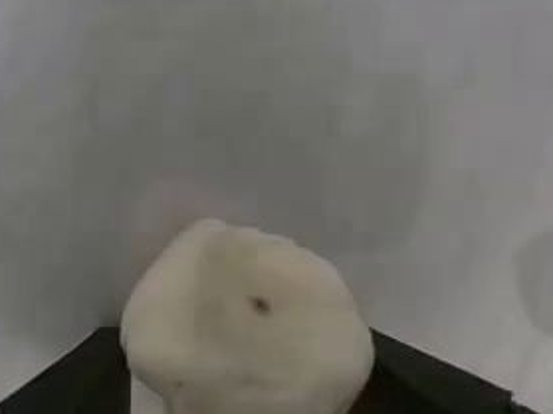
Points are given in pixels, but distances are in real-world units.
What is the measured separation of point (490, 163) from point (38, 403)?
7.7cm

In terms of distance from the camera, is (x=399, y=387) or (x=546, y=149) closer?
(x=399, y=387)

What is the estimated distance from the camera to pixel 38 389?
7.3 cm

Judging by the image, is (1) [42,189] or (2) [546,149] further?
(2) [546,149]

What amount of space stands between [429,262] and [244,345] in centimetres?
4.0

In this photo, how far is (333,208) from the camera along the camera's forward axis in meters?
0.10

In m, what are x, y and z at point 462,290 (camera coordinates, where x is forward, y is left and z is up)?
(0.115, -0.031, -0.014)

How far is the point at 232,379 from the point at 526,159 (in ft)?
0.20

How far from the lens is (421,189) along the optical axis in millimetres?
106

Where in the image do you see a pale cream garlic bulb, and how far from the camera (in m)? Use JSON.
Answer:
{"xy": [242, 329], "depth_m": 0.085}

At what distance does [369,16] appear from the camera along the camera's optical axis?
0.10 meters

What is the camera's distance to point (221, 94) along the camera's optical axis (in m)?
0.09

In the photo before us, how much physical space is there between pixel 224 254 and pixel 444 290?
4.3 cm

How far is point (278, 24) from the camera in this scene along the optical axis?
0.299 ft

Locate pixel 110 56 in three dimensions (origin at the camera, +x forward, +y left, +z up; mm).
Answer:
(87, 23, 21)

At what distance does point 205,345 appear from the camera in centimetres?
8.4

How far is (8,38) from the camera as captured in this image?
3.23 inches
